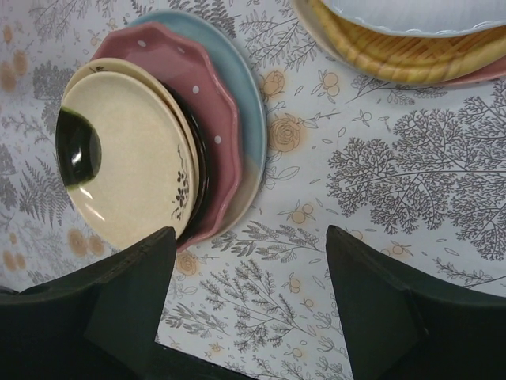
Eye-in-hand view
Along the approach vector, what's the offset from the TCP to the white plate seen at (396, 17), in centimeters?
Looks like 7.4 centimeters.
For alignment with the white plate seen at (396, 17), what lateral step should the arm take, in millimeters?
68 millimeters to the right, roughly.
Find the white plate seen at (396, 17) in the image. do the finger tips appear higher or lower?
The finger tips are lower in the image.
